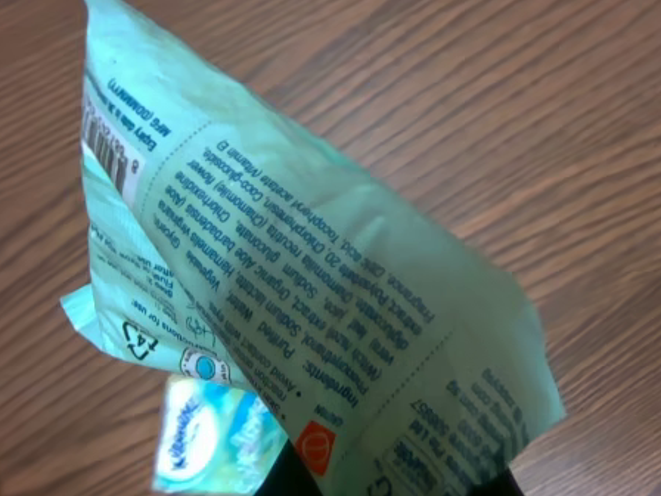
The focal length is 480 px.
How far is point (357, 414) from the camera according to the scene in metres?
0.065

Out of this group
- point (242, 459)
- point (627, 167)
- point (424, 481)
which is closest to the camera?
point (424, 481)

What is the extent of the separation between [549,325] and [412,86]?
5.41 inches

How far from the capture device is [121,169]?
0.084 m

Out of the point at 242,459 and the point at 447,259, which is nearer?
the point at 447,259

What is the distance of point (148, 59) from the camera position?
0.279 ft

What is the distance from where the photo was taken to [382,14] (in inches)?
9.41

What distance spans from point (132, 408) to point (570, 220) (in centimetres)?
23.4

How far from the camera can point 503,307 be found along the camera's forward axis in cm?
6.9

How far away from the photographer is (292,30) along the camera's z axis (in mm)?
241

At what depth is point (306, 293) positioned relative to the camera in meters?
0.069

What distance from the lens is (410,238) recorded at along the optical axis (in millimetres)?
71

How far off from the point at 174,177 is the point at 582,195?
216 millimetres

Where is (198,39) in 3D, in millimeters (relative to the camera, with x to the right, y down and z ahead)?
(-64, -103, 243)

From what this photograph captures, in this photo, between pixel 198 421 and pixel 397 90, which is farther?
pixel 397 90

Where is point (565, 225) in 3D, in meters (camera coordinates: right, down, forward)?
(0.118, -0.011, 0.231)

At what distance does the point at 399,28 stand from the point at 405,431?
22.2cm
